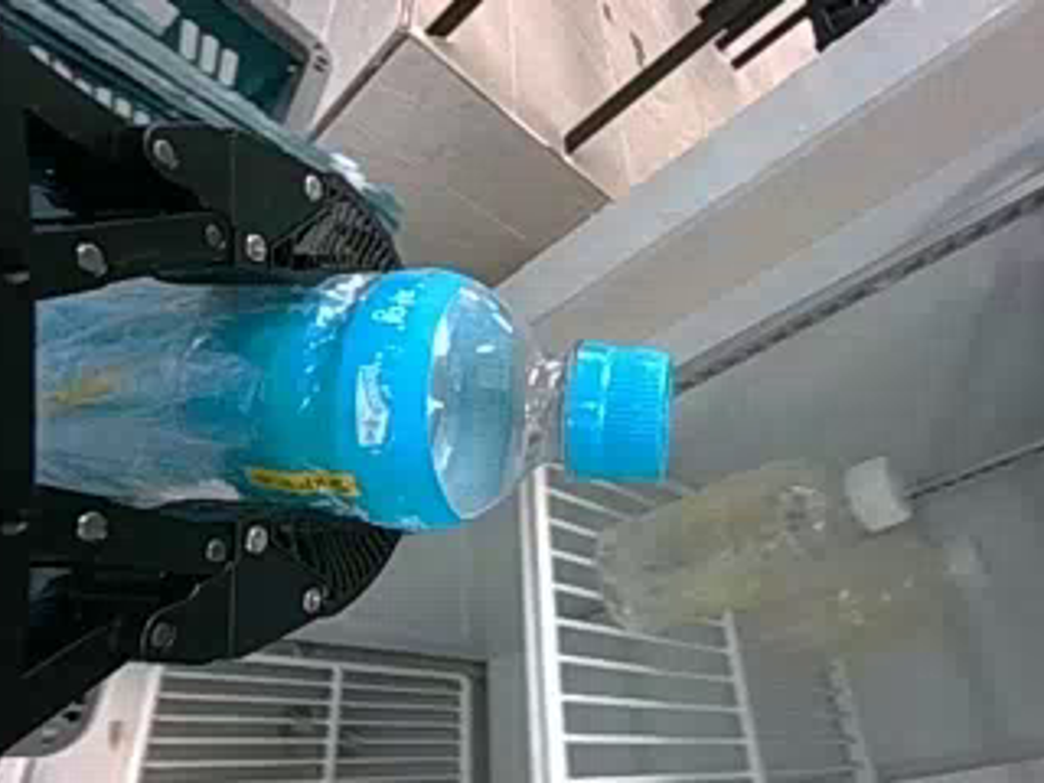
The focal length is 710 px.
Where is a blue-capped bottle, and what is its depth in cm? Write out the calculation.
Position in the image: (363, 399)
Opposite edges: (355, 275), (355, 513)
Span in pixels = 513 - 275 = 238 px
True span ≈ 5.2 cm
Depth = focal length * true span / span in pixels = 710 * 5.2 / 238 = 15.5 cm
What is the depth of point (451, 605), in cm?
64.1
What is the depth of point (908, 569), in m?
0.408
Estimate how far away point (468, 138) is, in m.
1.080
